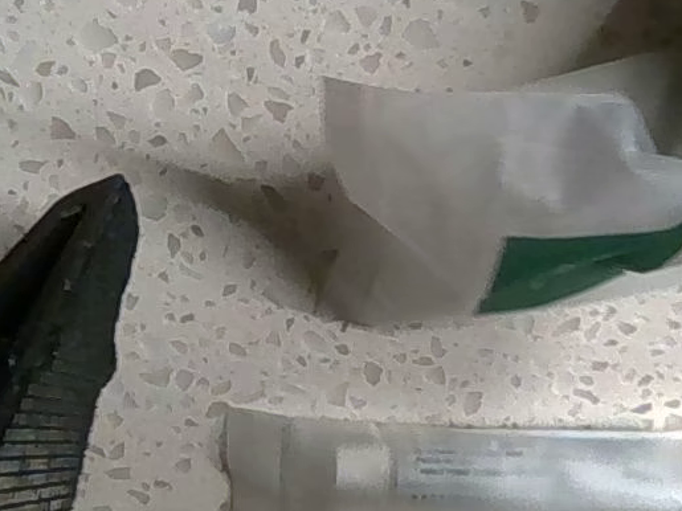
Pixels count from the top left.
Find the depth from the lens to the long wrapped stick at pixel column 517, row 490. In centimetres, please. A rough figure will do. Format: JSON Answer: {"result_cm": 17}
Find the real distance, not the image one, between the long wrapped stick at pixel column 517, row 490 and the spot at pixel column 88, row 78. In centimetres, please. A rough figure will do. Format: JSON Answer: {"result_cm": 11}
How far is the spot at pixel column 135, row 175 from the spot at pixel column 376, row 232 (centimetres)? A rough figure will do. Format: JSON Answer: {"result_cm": 4}
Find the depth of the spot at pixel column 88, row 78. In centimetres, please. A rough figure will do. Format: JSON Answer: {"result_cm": 14}
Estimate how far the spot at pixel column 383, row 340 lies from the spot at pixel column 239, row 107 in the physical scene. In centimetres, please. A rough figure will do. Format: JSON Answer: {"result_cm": 5}
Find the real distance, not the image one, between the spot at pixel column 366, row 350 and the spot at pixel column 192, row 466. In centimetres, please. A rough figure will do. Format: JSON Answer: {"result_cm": 4}
